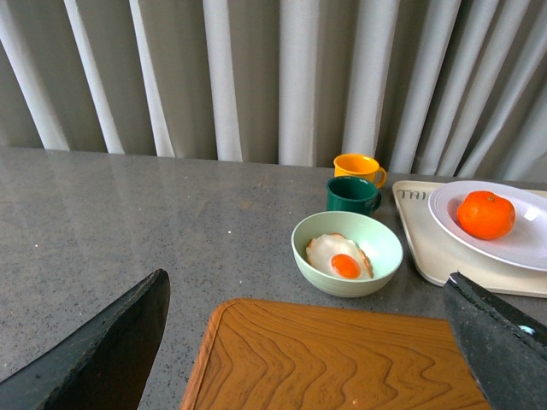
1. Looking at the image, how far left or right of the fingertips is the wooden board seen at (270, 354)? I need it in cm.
Left: 1.1cm.
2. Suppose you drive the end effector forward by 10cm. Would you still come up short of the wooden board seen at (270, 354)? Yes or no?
Yes.
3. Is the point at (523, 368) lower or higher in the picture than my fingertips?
Lower.
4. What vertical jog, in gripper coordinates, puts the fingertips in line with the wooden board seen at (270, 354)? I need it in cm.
Down: 21.3cm.
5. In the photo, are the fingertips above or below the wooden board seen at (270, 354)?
Above.
